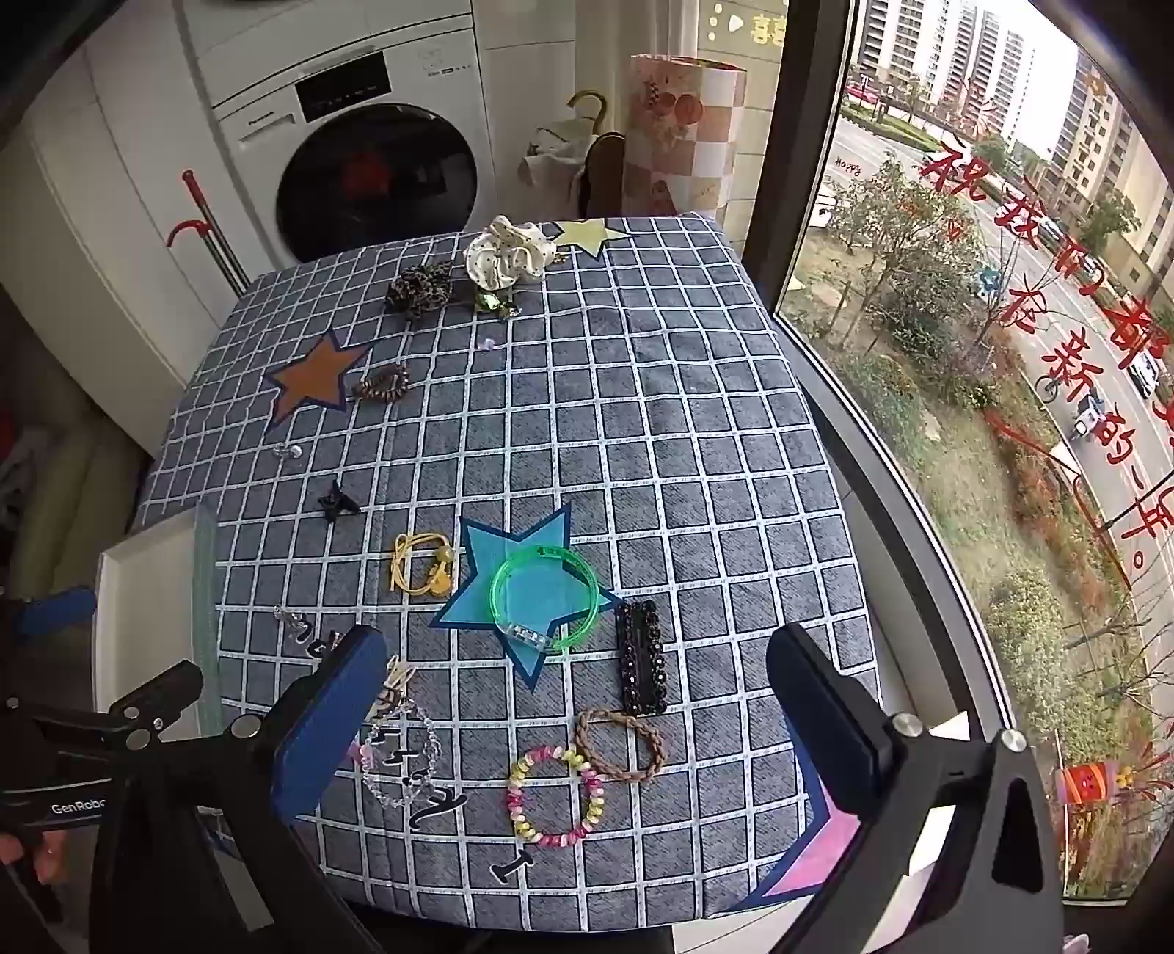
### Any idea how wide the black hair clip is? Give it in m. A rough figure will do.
0.03 metres.

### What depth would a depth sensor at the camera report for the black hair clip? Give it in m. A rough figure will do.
0.30 metres.

